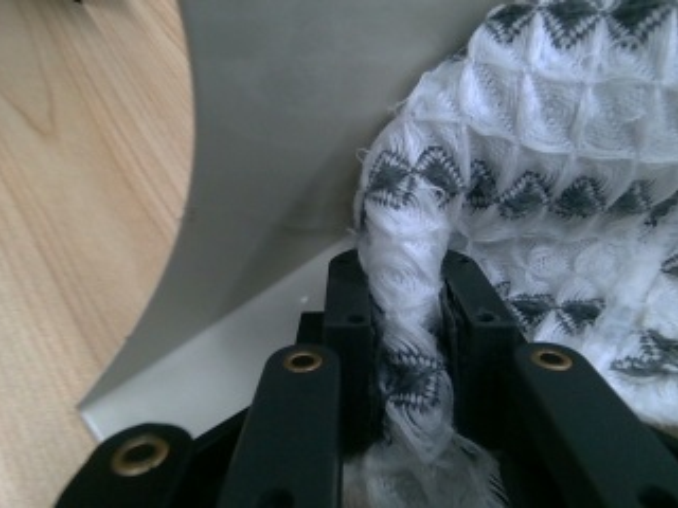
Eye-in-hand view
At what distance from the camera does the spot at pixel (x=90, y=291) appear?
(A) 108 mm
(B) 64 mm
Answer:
A
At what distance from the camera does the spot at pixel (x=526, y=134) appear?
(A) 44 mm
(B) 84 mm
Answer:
B
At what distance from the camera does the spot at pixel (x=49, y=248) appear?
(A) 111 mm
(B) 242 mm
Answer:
A
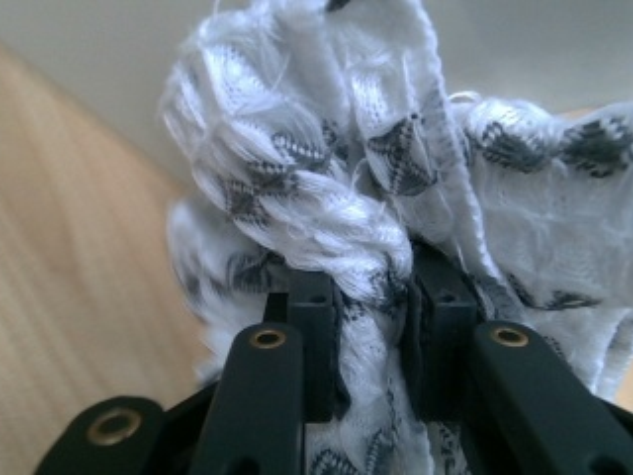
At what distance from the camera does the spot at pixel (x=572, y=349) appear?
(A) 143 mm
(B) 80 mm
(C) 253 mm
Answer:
B
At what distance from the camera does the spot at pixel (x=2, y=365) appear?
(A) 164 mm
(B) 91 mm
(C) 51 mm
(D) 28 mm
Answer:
B
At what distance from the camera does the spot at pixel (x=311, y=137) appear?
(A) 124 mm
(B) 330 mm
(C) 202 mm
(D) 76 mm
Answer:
D
